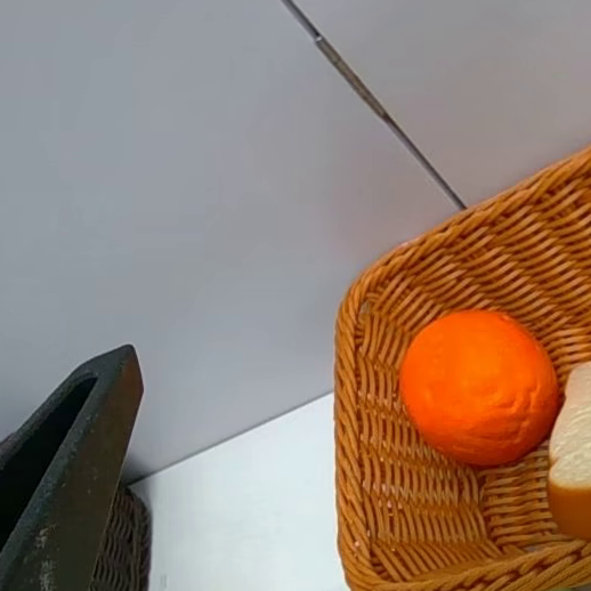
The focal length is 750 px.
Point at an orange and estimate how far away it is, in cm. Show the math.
Position in the image: (475, 377)
Endpoints: (443, 316), (515, 459)
Apparent size = √((515 - 443)² + (459 - 316)²) = 160 px
True size ≈ 7.7 cm
Distance from the camera = focal length · true size / apparent size = 750 · 7.7 / 160 = 36.1 cm
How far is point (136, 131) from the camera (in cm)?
33.6
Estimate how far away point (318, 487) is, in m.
0.492
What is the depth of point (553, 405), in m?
0.355
